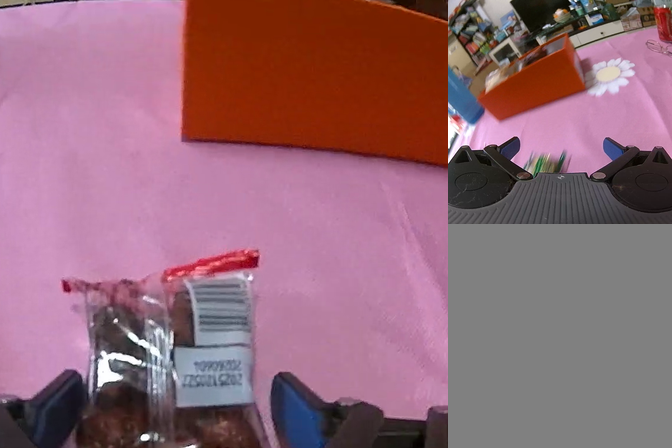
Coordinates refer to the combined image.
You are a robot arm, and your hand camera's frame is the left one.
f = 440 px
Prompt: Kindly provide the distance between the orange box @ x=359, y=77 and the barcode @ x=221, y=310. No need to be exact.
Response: Around 0.16 m, point to point.

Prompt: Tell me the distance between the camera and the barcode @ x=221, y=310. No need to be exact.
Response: Somewhere near 0.15 m.

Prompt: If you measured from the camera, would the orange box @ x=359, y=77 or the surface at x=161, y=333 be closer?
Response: The surface at x=161, y=333 is the nearer one.

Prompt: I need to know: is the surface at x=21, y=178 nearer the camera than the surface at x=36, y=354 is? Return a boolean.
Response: false

